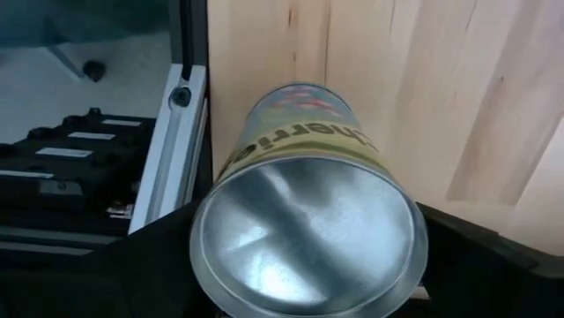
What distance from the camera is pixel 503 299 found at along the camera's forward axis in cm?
6.5

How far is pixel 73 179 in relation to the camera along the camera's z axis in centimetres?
20.3

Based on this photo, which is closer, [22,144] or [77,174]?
[77,174]

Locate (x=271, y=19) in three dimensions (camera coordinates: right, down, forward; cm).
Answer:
(-0.4, -6.9, 13.9)

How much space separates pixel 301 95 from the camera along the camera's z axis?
0.405ft

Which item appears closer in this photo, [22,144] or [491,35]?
[491,35]

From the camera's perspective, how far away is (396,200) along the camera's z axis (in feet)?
0.278

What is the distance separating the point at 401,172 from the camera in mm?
172

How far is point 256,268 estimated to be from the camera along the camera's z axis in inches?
3.72

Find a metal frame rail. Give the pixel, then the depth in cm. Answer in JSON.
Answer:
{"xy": [172, 151], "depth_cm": 13.9}

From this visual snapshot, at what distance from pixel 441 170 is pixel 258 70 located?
0.122 metres

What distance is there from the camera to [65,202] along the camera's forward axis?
0.625 ft

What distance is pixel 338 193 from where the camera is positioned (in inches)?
3.41

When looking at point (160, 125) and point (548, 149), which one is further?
point (548, 149)

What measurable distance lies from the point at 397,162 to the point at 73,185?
0.705 feet

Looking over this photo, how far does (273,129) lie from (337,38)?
0.078 m

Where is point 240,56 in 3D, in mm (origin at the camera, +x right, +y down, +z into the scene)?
(-21, -54, 147)

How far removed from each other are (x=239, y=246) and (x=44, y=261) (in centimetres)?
17.4
